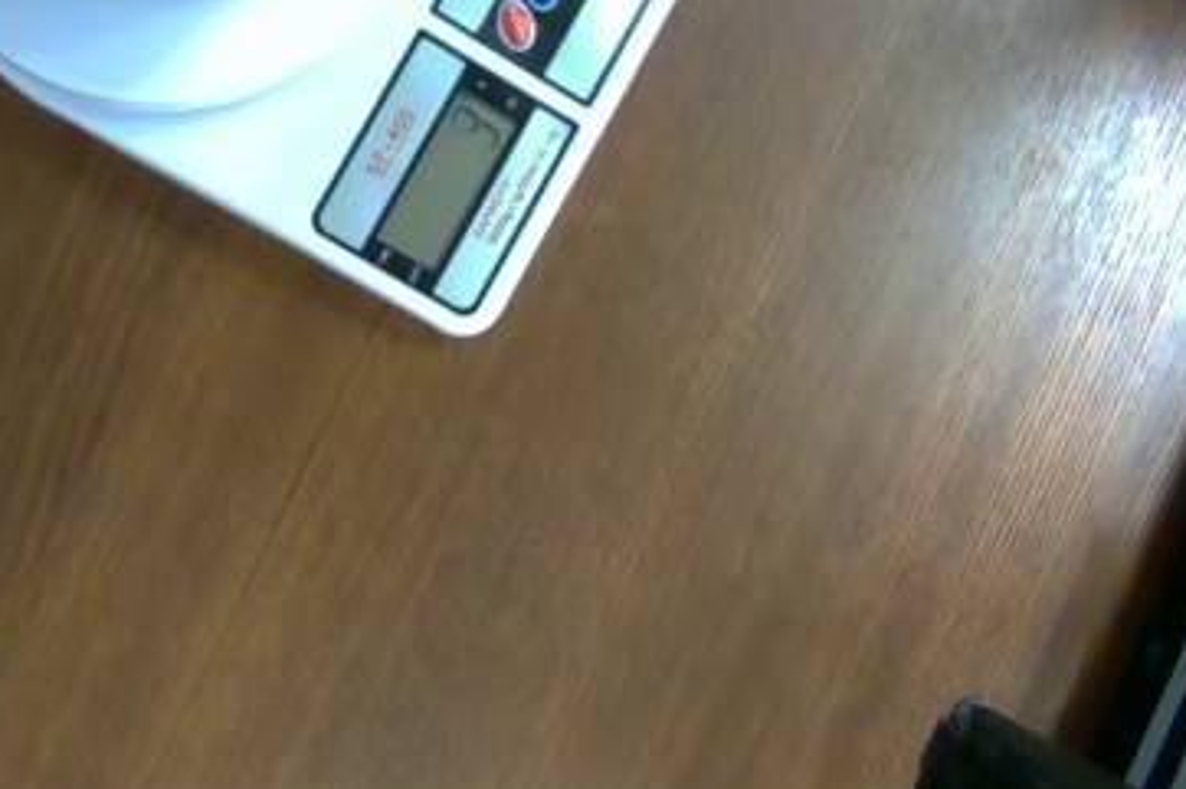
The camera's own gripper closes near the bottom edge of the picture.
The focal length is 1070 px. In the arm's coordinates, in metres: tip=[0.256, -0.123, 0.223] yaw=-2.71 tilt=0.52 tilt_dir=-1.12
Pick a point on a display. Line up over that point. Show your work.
Display: pixel (473, 135)
Where the gripper would land: (444, 536)
Error right in the picture ≈ 0.008 m
Error up in the picture ≈ 0.120 m
Picture right, in the arm's axes = (cos(yaw), sin(yaw)) = (cos(-2.71), sin(-2.71)) = (-0.908, -0.418)
Picture up, in the arm's axes = (-sin(yaw), cos(yaw)) = (0.418, -0.908)
Move = error right × picture right + error up × picture up = 0.008 × (-0.908, -0.418) + 0.120 × (0.418, -0.908) = (0.043, -0.112) m
Goal = tip + move = (0.256, -0.123) + (0.043, -0.112) = (0.299, -0.235) m
Distance to move = √(0.043² + (-0.112)²) = 0.120 m
Lined up already (within 0.02 m)? 0.120 ≥ 0.02, so no
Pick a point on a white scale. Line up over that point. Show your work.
White scale: pixel (368, 93)
Where the gripper would land: (444, 536)
Error right in the picture ≈ -0.023 m
Error up in the picture ≈ 0.131 m
Picture right, in the arm's axes = (cos(yaw), sin(yaw)) = (cos(-2.71), sin(-2.71)) = (-0.908, -0.418)
Picture up, in the arm's axes = (-sin(yaw), cos(yaw)) = (0.418, -0.908)
Move = error right × picture right + error up × picture up = -0.023 × (-0.908, -0.418) + 0.131 × (0.418, -0.908) = (0.076, -0.109) m
Goal = tip + move = (0.256, -0.123) + (0.076, -0.109) = (0.332, -0.232) m
Distance to move = √(0.076² + (-0.109)²) = 0.133 m
Lined up already (within 0.02 m)? 0.133 ≥ 0.02, so no
